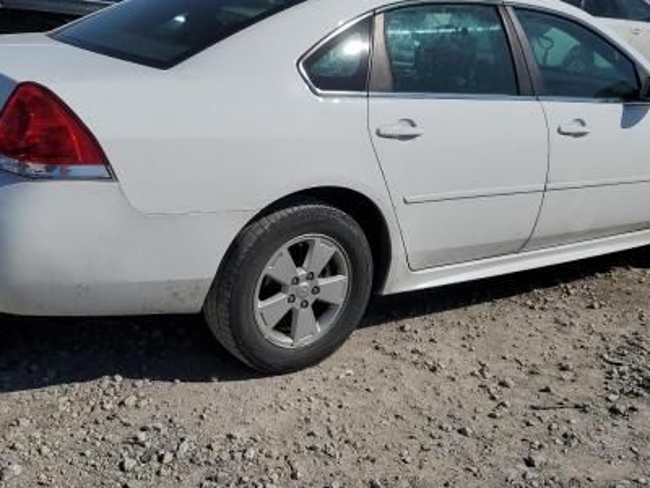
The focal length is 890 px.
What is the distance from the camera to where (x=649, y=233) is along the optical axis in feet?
15.8

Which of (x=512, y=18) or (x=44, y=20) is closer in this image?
(x=512, y=18)

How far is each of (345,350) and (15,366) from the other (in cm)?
134

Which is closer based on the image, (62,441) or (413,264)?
(62,441)

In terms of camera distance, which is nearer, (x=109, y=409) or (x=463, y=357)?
(x=109, y=409)

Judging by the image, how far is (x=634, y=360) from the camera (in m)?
3.98

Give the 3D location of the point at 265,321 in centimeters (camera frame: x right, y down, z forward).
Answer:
(-22, 29, 341)

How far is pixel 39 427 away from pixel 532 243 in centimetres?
232

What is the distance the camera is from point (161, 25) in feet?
12.2

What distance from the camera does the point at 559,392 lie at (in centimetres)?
365

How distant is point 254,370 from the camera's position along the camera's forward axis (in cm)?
353

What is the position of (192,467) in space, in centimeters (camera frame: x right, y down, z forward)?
(-43, 73, 296)

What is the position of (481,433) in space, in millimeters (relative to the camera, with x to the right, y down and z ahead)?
(571, 687, 3289)

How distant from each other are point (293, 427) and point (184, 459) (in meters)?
0.42

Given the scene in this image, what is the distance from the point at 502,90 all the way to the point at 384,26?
69 cm

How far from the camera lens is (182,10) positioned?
3803 mm

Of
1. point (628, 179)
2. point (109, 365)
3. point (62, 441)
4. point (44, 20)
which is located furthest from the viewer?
point (44, 20)

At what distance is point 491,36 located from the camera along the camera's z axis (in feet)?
13.2

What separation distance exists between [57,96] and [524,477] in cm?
200

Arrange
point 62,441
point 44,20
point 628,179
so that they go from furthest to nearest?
1. point 44,20
2. point 628,179
3. point 62,441

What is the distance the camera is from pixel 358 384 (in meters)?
3.58

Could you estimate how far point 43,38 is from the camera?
12.8 feet

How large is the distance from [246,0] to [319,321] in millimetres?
1370
